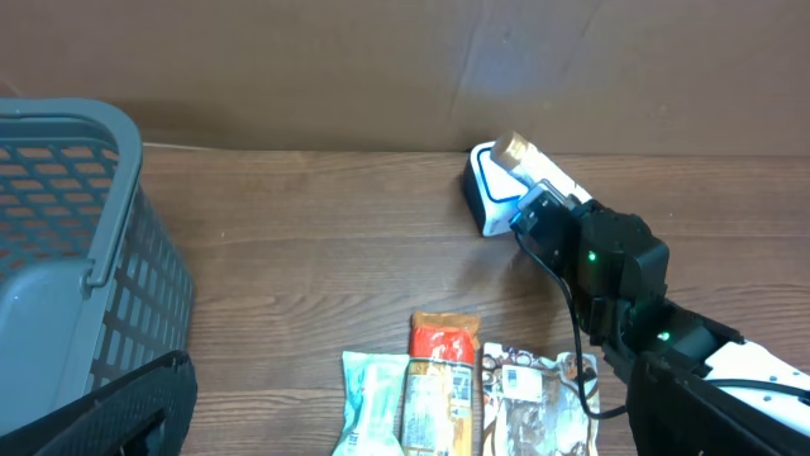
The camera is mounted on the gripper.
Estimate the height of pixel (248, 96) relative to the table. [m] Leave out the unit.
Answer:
0.103
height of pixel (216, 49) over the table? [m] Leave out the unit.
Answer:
0.183
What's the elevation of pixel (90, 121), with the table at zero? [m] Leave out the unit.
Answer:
0.282
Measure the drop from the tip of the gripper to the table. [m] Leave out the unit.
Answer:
0.462
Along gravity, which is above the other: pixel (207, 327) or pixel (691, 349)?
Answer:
pixel (691, 349)
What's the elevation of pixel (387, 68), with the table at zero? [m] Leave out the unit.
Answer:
0.167
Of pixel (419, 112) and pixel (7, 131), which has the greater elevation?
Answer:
pixel (7, 131)
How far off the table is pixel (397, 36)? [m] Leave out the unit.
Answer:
0.218
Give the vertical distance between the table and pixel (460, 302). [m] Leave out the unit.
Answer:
0.000
